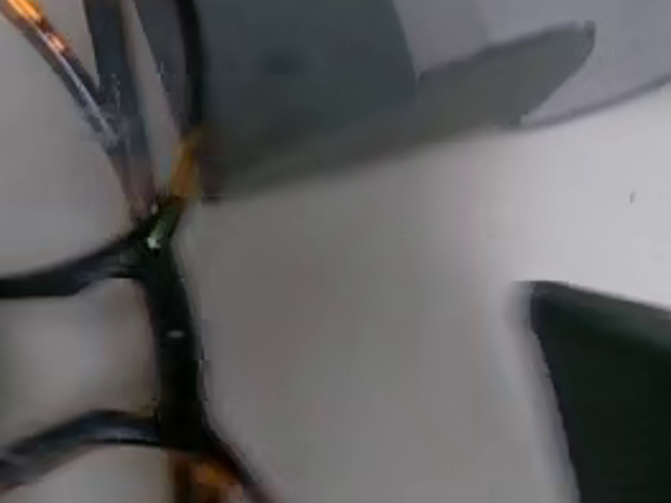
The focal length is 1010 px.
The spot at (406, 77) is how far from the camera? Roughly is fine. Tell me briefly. Somewhere near 104 millimeters.
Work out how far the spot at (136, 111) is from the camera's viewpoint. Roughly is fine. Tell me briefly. It's roughly 121 millimeters from the lens.
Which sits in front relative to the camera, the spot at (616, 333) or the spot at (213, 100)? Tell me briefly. That would be the spot at (616, 333).
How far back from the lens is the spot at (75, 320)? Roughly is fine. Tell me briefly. Looks like 112 millimeters.
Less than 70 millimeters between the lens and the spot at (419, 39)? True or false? false
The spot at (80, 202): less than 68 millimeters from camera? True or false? false
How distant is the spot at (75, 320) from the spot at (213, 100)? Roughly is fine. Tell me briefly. approx 30 millimeters
